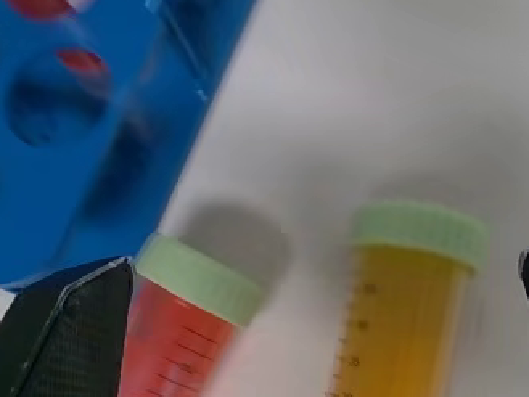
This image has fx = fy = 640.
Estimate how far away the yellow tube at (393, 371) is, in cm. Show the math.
True size ≈ 2.7 cm
Endpoints: (337, 361), (448, 381)
Size in pixels = √((448 - 337)² + (381 - 361)²) = 113 px
Distance from the camera = focal length · true size / size in pixels = 640 · 2.7 / 113 = 15.3 cm
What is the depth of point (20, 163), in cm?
15.4
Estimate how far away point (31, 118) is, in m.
0.162
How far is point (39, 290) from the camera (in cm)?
8.0
